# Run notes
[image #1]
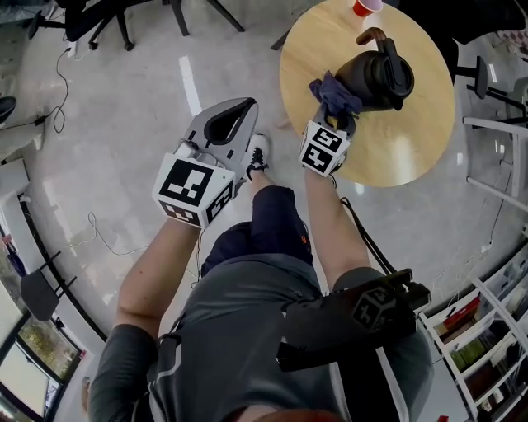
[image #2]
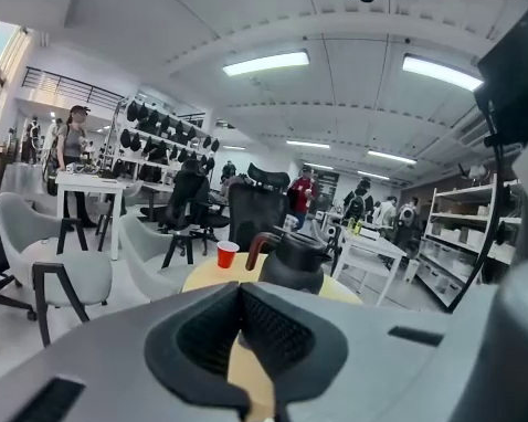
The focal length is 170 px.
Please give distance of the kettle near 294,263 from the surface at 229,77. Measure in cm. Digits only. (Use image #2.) 351
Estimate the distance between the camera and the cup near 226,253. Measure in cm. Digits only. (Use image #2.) 53
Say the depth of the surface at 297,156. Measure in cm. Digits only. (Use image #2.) 505
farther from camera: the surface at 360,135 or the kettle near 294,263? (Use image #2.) surface at 360,135
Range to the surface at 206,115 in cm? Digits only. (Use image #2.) 354
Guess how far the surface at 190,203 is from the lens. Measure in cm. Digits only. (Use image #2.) 187
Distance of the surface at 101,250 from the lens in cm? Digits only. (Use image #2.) 130
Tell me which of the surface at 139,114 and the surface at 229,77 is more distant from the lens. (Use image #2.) surface at 229,77
